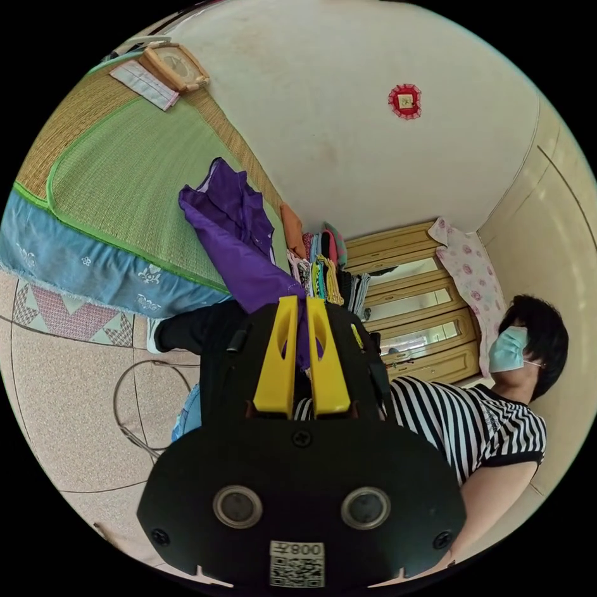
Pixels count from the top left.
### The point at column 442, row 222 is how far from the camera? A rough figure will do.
approximately 141 centimeters

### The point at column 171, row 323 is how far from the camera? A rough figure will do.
approximately 46 centimeters

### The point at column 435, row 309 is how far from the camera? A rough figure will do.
approximately 134 centimeters

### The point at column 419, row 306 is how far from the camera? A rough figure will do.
approximately 141 centimeters

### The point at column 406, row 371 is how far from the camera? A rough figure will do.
approximately 131 centimeters

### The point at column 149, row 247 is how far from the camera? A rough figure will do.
approximately 25 centimeters

